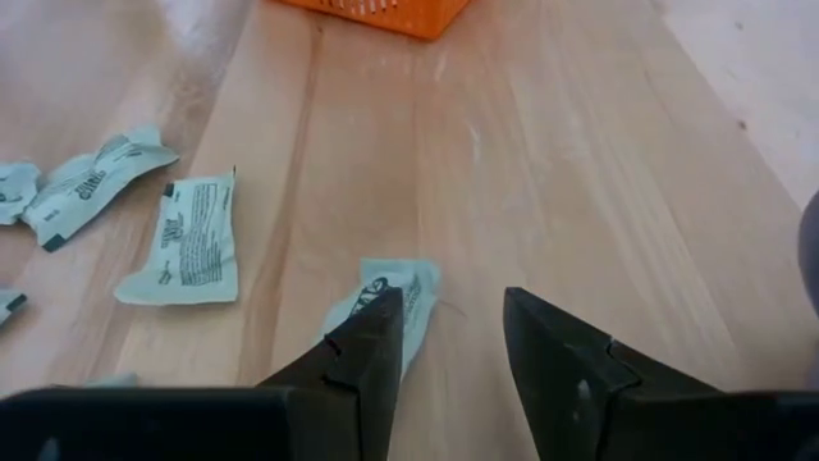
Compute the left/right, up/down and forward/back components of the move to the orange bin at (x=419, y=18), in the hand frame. left: 0.7 cm; up: 8.4 cm; forward: 13.6 cm
